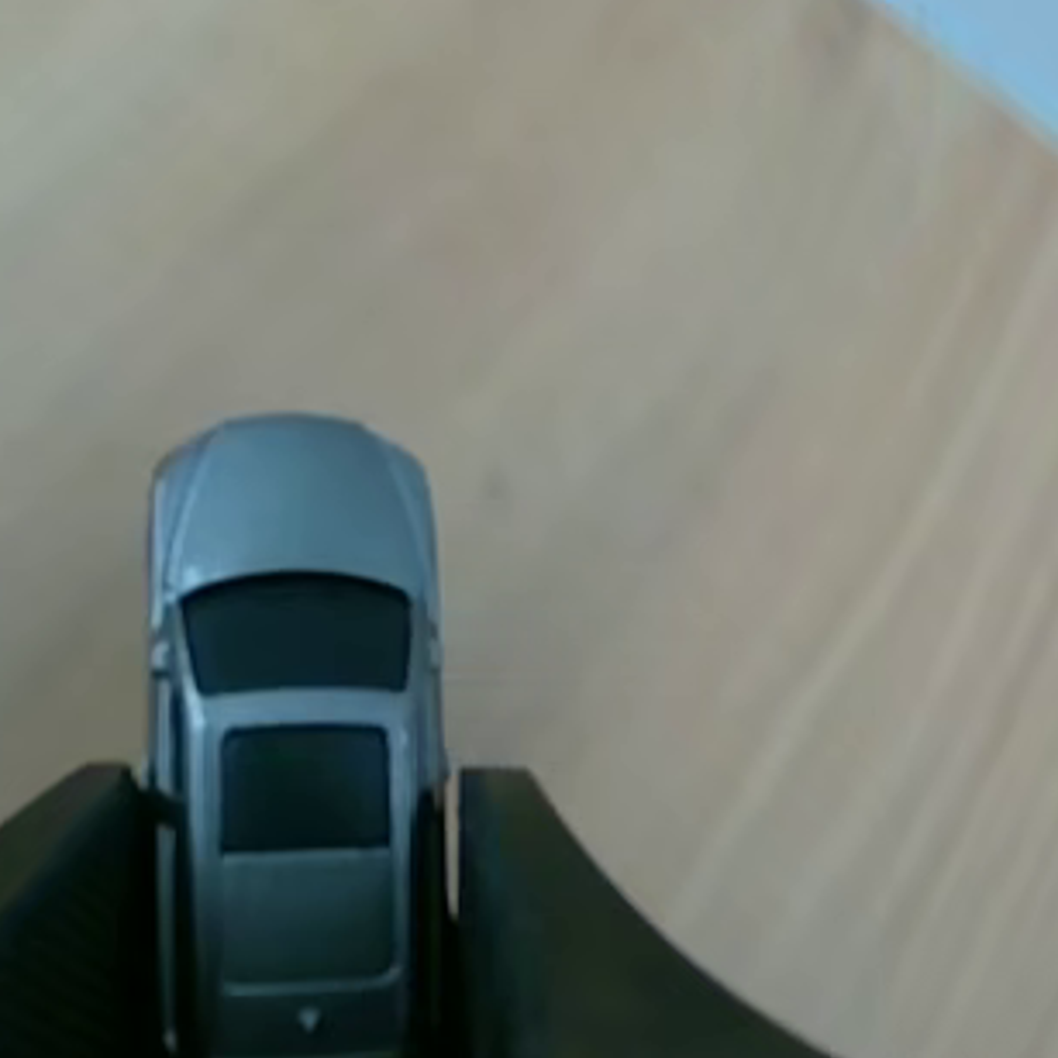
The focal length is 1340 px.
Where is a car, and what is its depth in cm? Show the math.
Location: (298, 656)
Edge pixels: (153, 804), (446, 804)
Size in the image = 446 - 153 = 293 px
Actual size ~ 2.4 cm
Depth = focal length * actual size / size in the image = 1340 * 2.4 / 293 = 11.0 cm
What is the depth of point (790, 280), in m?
0.21
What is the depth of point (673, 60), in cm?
21.7
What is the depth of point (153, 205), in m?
0.18
